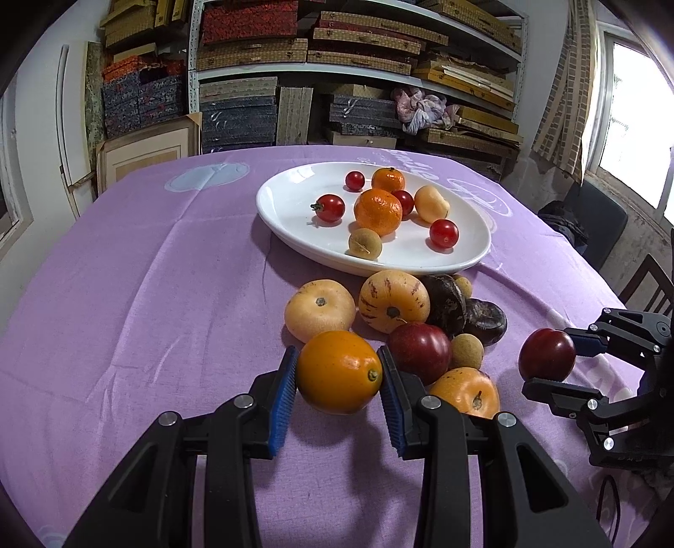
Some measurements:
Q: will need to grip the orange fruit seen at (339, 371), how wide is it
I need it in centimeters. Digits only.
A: 3.6
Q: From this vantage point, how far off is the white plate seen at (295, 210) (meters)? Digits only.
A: 0.281
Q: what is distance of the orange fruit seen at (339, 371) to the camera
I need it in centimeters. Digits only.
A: 9.7
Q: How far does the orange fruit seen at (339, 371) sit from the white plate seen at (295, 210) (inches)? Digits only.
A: 8.8
